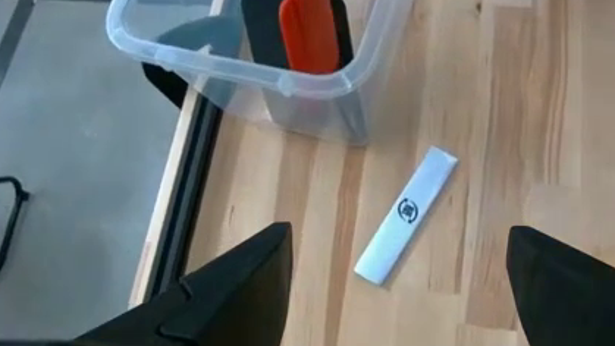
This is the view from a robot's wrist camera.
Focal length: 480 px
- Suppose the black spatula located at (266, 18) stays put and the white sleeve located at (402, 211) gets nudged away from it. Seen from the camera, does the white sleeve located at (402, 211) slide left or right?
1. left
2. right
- 2
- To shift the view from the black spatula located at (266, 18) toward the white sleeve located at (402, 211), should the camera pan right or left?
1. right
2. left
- 1
